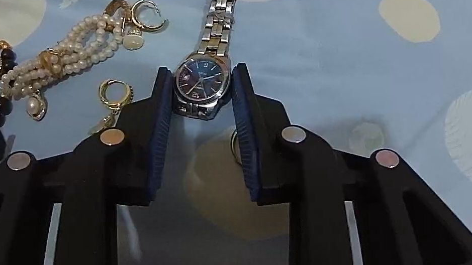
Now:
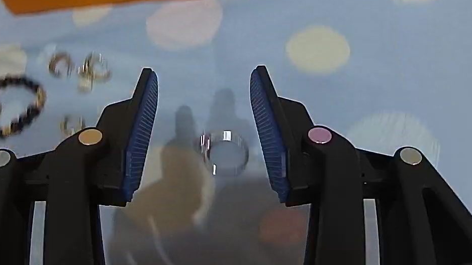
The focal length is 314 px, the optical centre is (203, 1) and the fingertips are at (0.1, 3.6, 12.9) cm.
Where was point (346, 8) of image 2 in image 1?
out of view
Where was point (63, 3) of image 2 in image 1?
out of view
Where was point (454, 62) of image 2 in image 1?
out of view
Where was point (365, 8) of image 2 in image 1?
out of view
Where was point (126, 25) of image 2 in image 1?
out of view
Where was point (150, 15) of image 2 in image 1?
out of view
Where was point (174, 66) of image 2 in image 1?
[251, 20]
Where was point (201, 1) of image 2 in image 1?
out of view
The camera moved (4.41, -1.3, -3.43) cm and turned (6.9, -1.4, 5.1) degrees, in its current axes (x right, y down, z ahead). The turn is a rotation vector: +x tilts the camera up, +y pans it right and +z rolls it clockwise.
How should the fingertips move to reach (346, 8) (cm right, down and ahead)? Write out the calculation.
Match in image 1: out of view, so can't triangulate
Estimated depth ≈ 17.6 cm
Right of the camera ≈ 8.6 cm
Down from the camera ≈ 0.4 cm
Offset = (right, down, depth) - fingertips = (8.6, 0.4, 17.6) - (0.1, 3.6, 12.9) = (8.5, -3.2, 4.7) cm
Between the fingers? no
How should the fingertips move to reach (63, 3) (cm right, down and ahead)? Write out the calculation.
Match in image 1: out of view, so can't triangulate
Estimated depth ≈ 22.9 cm
Right of the camera ≈ -11.0 cm
Down from the camera ≈ 0.2 cm
Offset = (right, down, depth) - fingertips = (-11.0, 0.2, 22.9) - (0.1, 3.6, 12.9) = (-11.1, -3.4, 10.0) cm
Between the fingers? no
